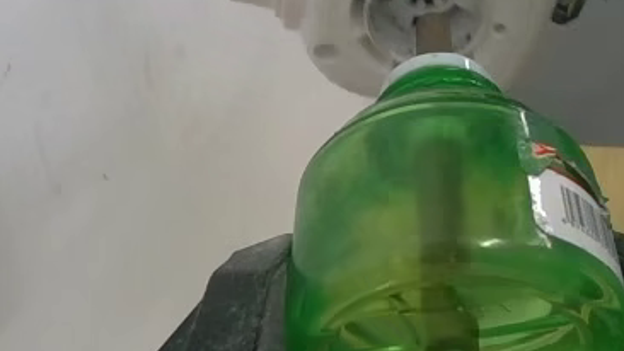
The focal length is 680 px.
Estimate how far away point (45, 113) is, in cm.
26.7
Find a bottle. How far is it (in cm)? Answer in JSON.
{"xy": [459, 297], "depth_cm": 7.5}
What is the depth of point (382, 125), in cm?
8.5
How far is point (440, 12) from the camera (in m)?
0.144
